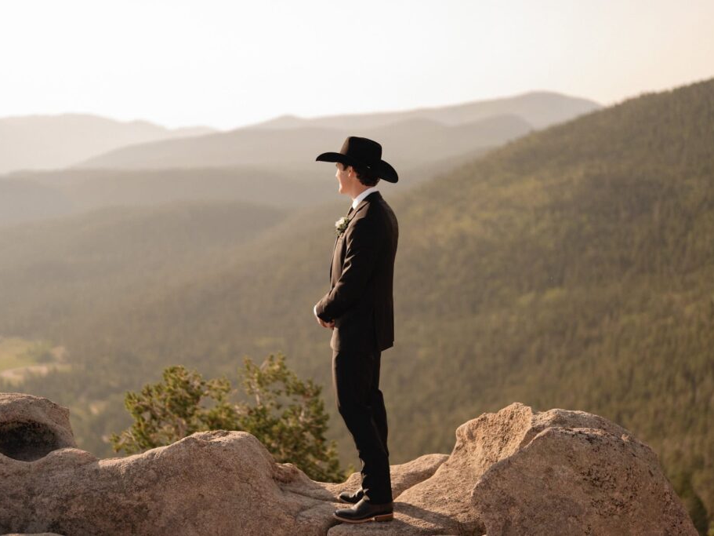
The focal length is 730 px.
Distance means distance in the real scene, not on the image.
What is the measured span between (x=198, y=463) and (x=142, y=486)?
2.20 ft

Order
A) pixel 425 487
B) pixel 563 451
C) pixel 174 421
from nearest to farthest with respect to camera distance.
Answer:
1. pixel 563 451
2. pixel 425 487
3. pixel 174 421

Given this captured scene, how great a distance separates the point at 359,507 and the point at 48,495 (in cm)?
356

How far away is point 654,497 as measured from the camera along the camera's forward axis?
25.4 feet

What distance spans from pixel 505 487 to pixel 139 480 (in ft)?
13.5

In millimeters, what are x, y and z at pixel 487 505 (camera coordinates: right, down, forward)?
(1364, 2491, 7703)

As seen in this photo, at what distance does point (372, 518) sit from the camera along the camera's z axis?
821 cm

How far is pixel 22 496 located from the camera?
27.6ft

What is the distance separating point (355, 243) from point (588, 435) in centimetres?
322

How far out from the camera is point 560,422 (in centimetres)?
845

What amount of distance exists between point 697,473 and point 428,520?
227 feet

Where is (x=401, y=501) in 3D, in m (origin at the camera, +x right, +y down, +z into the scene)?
(0.54, 2.84, 8.92)

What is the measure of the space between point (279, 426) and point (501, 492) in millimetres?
14515

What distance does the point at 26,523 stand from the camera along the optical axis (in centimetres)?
825

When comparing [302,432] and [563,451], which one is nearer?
[563,451]

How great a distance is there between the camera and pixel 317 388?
22.9 meters

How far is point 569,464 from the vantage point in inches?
303

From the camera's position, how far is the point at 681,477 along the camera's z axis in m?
45.1

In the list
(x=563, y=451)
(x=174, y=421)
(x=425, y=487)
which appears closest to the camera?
(x=563, y=451)

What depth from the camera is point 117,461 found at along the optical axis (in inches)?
344

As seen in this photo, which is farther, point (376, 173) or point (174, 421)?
point (174, 421)

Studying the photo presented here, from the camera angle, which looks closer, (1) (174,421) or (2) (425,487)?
(2) (425,487)

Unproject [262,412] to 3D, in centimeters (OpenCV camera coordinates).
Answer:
(-283, 430, 2179)
